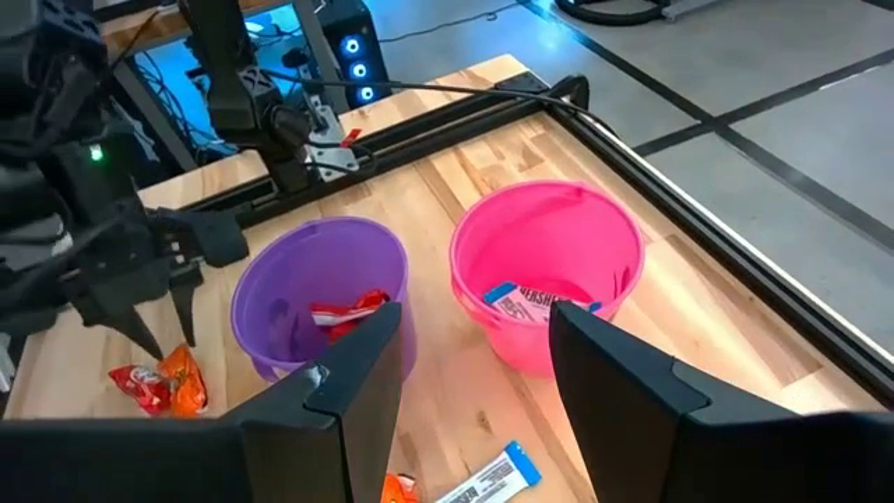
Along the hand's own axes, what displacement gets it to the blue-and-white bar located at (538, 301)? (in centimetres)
7.9 right, then 14.4 down, then 29.4 forward
